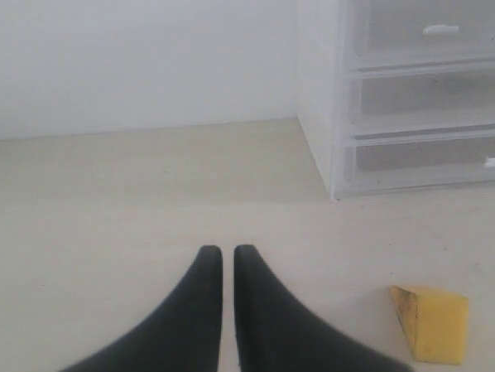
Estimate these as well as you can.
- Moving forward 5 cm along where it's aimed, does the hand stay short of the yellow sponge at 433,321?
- yes
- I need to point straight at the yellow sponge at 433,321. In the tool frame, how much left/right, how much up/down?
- 13.9 cm right / 11.9 cm down
